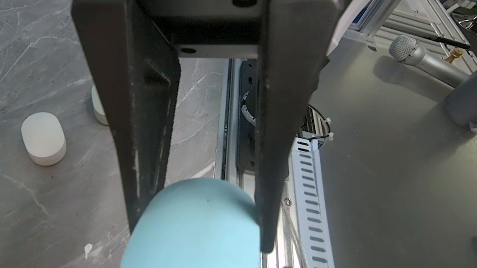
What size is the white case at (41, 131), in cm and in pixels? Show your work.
Actual span ≈ 6.2 cm
Edge pixels: (35, 113), (52, 165)
Span in the image = √((52 − 35)² + (165 − 113)²) = 55 px
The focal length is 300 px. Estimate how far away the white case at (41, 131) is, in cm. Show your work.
Depth = focal length × actual span / span in the image = 300 × 6.2 / 55 = 33.8 cm
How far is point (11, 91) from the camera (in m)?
0.388
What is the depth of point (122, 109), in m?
0.098
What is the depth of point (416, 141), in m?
0.488
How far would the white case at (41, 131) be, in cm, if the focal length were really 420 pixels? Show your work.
Depth = focal length × actual span / span in the image = 420 × 6.2 / 55 = 47.3 cm
